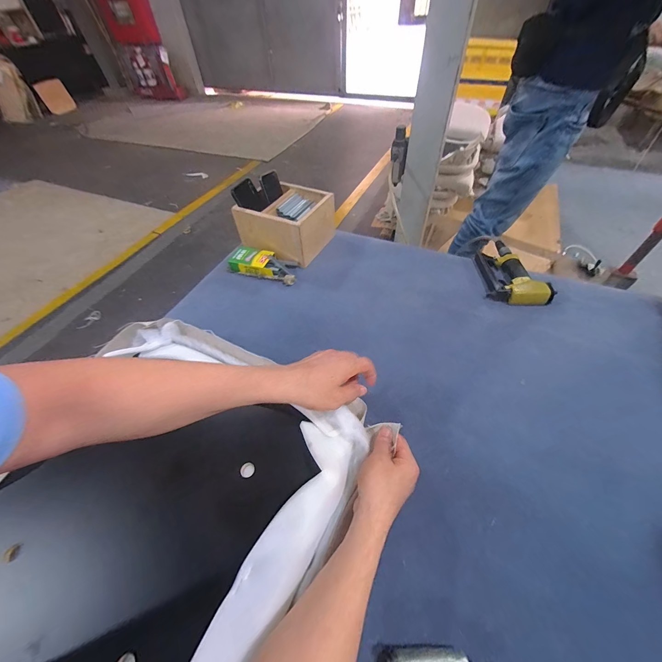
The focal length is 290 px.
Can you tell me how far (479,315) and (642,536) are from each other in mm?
438

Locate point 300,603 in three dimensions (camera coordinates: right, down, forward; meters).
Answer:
(-0.033, 0.294, 0.316)

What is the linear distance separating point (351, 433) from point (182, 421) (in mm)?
235

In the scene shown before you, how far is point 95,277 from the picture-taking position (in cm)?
202.9

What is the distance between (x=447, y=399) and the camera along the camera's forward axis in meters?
0.556

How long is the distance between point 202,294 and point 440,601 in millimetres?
756

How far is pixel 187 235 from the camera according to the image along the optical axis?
2.302 meters

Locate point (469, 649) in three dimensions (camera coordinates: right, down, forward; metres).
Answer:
(0.166, 0.383, 0.351)

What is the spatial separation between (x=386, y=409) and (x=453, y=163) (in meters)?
1.773

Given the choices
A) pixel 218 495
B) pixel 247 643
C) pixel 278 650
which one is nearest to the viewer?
pixel 278 650

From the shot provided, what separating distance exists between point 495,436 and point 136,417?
0.538 m

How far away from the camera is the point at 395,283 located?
2.526 feet

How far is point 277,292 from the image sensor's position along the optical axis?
2.522ft

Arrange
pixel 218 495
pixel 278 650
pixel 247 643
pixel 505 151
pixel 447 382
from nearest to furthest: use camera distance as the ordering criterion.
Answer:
1. pixel 278 650
2. pixel 247 643
3. pixel 218 495
4. pixel 447 382
5. pixel 505 151

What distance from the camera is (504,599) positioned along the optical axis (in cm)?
37.9

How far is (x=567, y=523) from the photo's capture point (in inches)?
16.70

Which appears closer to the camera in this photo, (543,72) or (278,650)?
(278,650)

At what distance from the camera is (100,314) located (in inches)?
71.26

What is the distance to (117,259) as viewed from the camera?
220.8 cm

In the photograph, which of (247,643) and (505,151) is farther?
(505,151)

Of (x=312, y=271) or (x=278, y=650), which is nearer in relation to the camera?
(x=278, y=650)

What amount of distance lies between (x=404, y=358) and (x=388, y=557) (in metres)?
0.344

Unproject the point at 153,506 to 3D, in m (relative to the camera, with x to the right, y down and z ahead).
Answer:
(-0.276, 0.273, 0.455)
